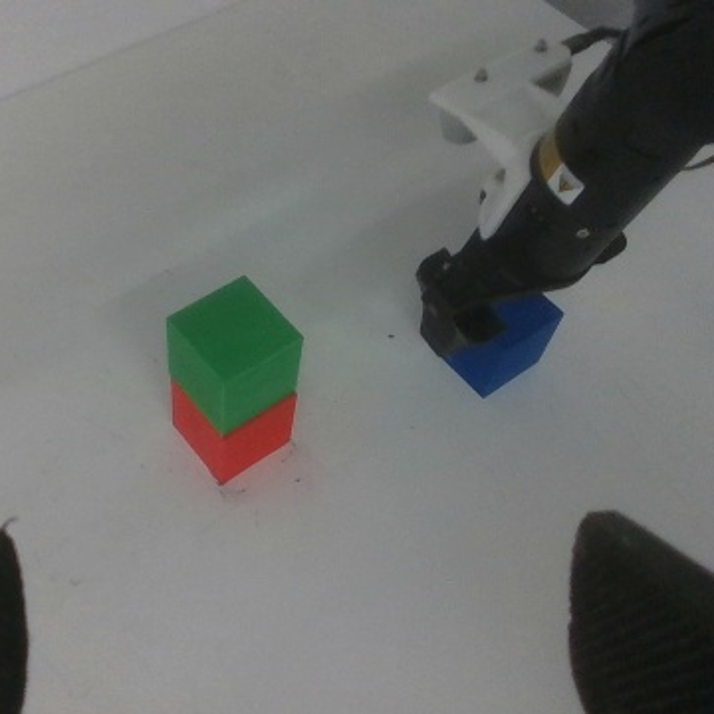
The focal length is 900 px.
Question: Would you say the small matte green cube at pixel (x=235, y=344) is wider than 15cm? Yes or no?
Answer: No

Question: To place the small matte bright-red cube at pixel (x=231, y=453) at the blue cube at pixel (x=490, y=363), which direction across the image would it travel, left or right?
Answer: right

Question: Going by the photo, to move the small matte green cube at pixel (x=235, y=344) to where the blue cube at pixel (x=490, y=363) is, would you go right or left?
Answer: right

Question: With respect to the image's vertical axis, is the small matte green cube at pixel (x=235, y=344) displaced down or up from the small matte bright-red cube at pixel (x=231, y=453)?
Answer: up

